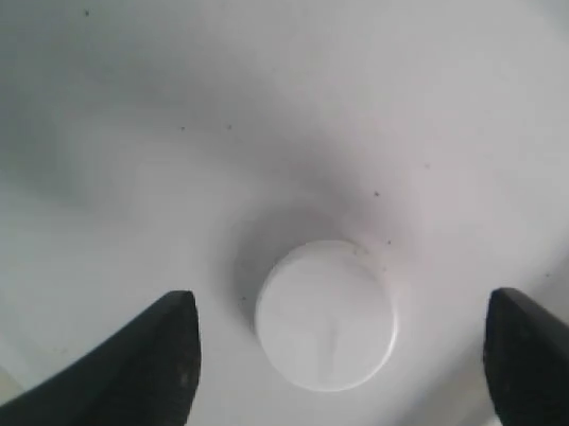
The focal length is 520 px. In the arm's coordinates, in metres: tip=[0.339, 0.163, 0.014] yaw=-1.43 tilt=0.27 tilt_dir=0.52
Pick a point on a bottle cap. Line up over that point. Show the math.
Bottle cap: at (327, 314)
Where the gripper would land: (352, 285)
Error right in the image ≈ -0.007 m
Error up in the image ≈ -0.009 m
Image right, in the arm's axes = (cos(yaw), sin(yaw)) = (cos(-1.43), sin(-1.43)) = (0.140, -0.990)
Image up, in the arm's axes = (-sin(yaw), cos(yaw)) = (0.990, 0.140)
Move = error right * image right + error up * image up = -0.007 * (0.140, -0.990) + (-0.009) * (0.990, 0.140) = (-0.010, 0.006) m
Goal = tip + move = (0.339, 0.163) + (-0.010, 0.006) = (0.329, 0.169) m
Distance to move = sqrt((-0.010)^2 + 0.006^2) = 0.012 m
Lined up before moving (within 0.02 m)? 0.012 < 0.02, so yes
